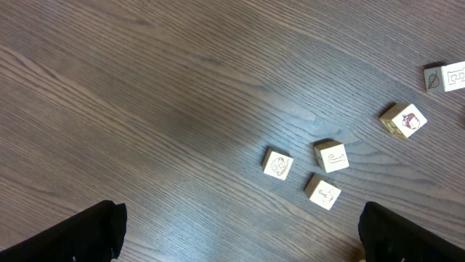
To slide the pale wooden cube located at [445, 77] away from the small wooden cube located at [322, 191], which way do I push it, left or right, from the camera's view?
right
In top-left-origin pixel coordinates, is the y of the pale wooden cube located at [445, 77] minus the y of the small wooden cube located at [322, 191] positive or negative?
negative
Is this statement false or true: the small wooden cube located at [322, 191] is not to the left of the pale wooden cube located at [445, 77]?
false
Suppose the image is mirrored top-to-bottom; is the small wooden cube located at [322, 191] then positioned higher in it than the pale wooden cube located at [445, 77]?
yes
